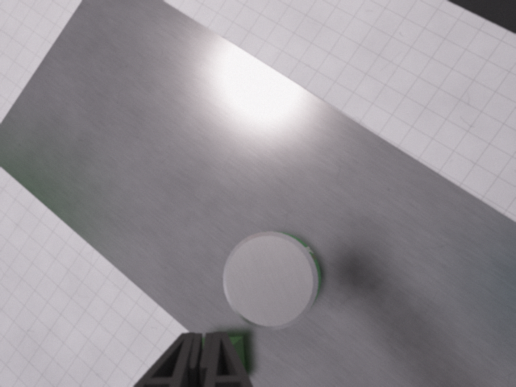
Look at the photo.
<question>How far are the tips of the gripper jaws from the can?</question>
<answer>Distance from the claw tips to the can is estimated at 9.9 inches.</answer>
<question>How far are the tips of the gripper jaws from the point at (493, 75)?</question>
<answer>Distance from the claw tips to the point at (493, 75) is estimated at 14.6 inches.</answer>
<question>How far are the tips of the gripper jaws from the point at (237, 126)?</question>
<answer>Distance from the claw tips to the point at (237, 126) is estimated at 12.9 inches.</answer>
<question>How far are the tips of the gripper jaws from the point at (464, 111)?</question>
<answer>Distance from the claw tips to the point at (464, 111) is estimated at 13.7 inches.</answer>
